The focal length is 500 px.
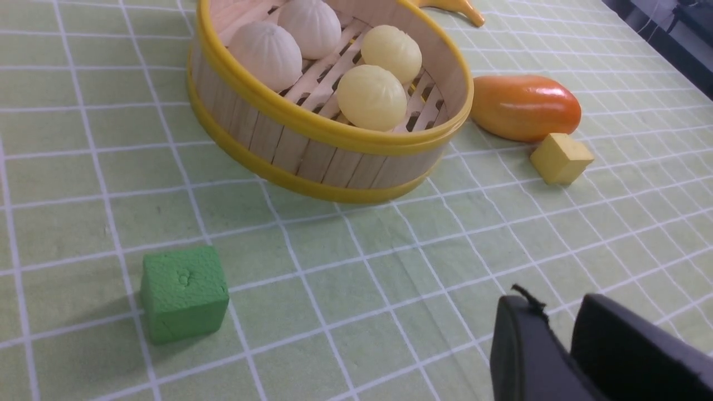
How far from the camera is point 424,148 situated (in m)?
0.348

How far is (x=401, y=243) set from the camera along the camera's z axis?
0.355 metres

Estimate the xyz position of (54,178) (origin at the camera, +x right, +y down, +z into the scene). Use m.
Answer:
(-0.174, -0.016, 0.289)

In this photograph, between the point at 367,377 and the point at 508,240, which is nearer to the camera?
the point at 367,377

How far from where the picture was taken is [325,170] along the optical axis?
335mm

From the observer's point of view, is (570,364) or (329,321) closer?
(570,364)

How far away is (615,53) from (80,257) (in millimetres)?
771

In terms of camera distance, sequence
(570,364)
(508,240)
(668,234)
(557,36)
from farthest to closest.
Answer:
1. (557,36)
2. (668,234)
3. (508,240)
4. (570,364)

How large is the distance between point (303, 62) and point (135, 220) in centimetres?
18.9

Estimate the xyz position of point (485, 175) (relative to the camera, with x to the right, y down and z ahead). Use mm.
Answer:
(110, -28, 440)

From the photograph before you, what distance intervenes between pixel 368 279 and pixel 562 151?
0.239 metres

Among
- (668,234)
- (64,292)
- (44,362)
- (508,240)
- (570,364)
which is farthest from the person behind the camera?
(668,234)

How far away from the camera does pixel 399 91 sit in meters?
0.372

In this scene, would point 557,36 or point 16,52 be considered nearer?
point 16,52

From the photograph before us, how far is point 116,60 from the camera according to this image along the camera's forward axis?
1.199 feet

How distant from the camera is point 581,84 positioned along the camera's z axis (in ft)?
2.104

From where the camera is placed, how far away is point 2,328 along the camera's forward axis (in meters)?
0.232

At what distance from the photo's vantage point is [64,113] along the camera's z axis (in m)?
0.319

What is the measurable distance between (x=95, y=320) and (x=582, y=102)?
567 millimetres

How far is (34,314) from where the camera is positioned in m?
0.240

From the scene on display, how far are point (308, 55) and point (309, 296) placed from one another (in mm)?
203

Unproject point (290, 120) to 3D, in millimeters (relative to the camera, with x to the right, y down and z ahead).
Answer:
(-42, -53, 308)

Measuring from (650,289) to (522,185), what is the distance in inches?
5.30
